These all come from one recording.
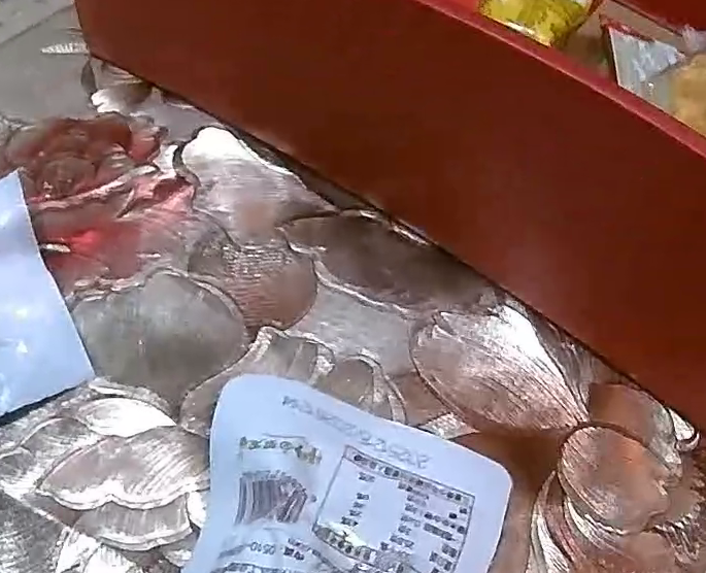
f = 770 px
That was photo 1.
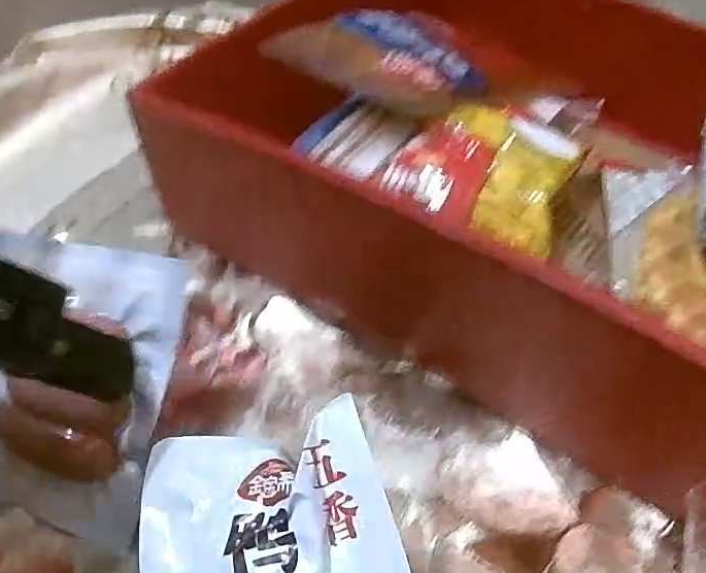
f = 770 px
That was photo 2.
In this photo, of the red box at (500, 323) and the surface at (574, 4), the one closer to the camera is the red box at (500, 323).
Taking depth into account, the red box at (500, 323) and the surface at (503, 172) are 8 cm apart.
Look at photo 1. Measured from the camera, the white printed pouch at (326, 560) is 14 cm away.
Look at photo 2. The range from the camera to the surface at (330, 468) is 14 cm.
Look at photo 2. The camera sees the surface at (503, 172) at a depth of 27 cm.
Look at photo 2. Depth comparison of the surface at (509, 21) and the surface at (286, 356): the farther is the surface at (509, 21).
